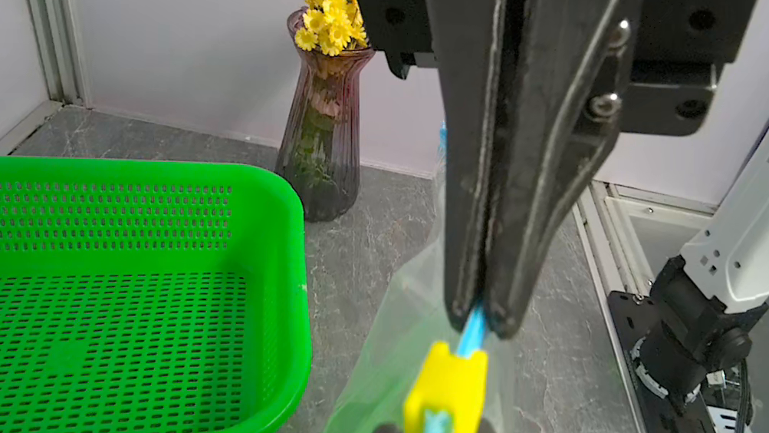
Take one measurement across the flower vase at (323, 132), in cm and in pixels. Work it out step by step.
Actual size ≈ 8.2 cm
Edges: (285, 128), (358, 136)
Size in pixels = √((358 - 285)² + (136 - 128)²) = 73 px
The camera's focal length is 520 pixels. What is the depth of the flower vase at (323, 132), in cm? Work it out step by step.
Depth = focal length × actual size / size in pixels = 520 × 8.2 / 73 = 58.4 cm
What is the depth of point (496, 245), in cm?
9.1
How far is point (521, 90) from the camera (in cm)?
9.2
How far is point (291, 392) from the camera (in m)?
0.35
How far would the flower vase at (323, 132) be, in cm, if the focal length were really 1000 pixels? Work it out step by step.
Depth = focal length × actual size / size in pixels = 1000 × 8.2 / 73 = 112.3 cm
